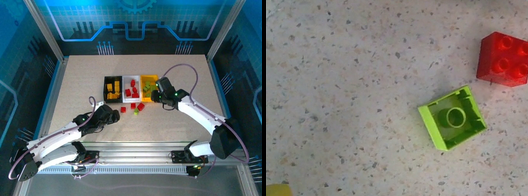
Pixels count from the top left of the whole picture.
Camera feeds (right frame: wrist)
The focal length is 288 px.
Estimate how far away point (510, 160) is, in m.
0.215
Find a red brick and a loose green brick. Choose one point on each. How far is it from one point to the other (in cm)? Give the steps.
Red brick: pixel (504, 58), depth ≈ 19.8 cm
Loose green brick: pixel (452, 118), depth ≈ 18.6 cm
Difference in the image plane ≈ 5.5 cm
Depth difference = 19.8 − 18.6 = 1.2 cm
Straight-line distance = √(difference in the image plane² + depth difference²) = √(5.5² + 1.2²) = 5.6 cm
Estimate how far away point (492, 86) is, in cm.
21.7
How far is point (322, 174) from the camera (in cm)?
17.3
